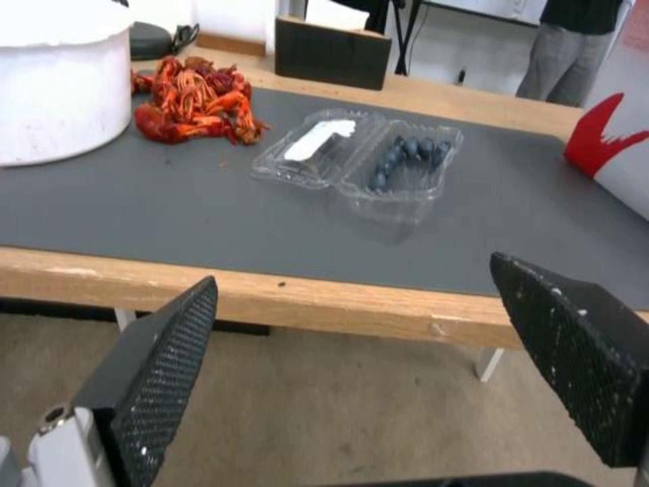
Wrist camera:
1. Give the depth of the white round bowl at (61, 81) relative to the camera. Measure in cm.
About 29.1 cm.
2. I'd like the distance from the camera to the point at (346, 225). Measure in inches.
About 12.8 in.
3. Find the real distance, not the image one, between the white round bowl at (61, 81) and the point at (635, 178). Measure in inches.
Looks like 26.6 in.
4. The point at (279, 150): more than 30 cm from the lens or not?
yes
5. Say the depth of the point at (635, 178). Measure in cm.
Its depth is about 43.9 cm.
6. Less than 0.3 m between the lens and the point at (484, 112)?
no
